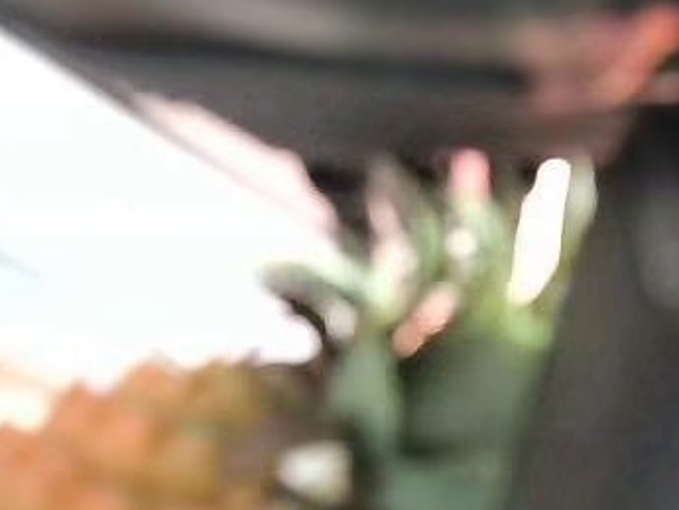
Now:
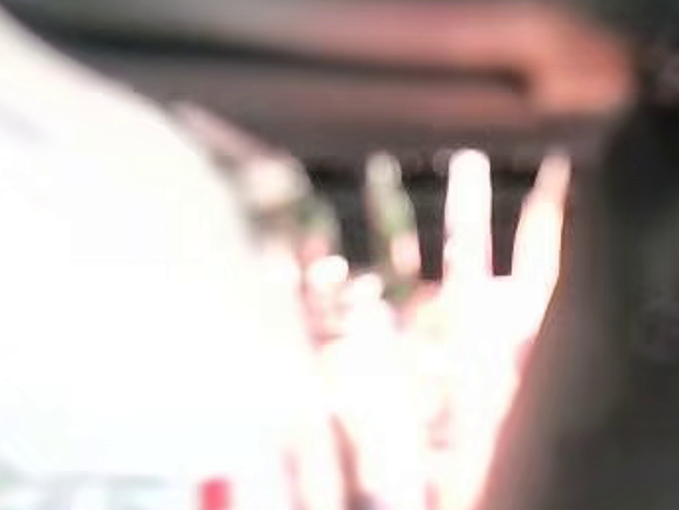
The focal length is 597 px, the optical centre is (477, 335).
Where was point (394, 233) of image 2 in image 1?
moved
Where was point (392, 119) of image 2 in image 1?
on the gripper
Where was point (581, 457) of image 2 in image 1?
on the gripper
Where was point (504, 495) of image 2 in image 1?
moved
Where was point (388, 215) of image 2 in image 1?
moved
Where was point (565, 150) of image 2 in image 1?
on the gripper
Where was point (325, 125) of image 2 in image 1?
on the gripper
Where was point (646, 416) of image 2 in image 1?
on the gripper
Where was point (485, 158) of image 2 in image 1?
on the gripper
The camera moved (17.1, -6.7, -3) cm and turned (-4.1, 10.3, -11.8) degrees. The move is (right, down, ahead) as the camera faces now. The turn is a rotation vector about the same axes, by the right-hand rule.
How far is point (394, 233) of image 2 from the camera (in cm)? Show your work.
Match in image 1: it moved, so can't triangulate
Estimated depth ≈ 12.0 cm
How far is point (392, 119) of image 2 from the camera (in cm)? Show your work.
Match in image 1: it moves with the camera, so can't triangulate
Estimated depth ≈ 6.0 cm
